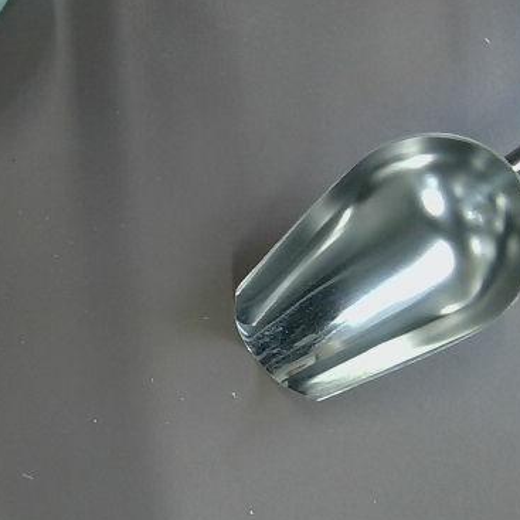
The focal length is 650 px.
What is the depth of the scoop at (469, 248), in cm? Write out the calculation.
Actual size ≈ 9.0 cm
Edge pixels: (418, 136), (499, 314)
Apparent size = √((499 - 418)² + (314 - 136)²) = 196 px
Distance from the camera = focal length · actual size / apparent size = 650 · 9.0 / 196 = 29.8 cm
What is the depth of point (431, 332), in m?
0.31
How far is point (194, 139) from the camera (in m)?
0.34
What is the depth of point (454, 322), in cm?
31.1
